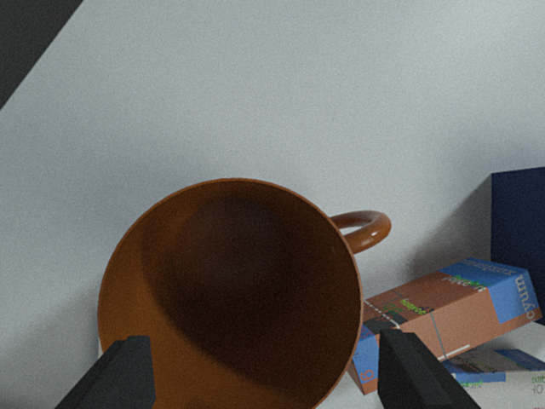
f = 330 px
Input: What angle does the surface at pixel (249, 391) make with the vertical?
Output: 1°
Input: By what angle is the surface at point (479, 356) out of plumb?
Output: 0°
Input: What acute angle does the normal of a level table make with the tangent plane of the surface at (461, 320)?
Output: 90°
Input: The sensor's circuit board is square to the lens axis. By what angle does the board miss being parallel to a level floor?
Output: 7°
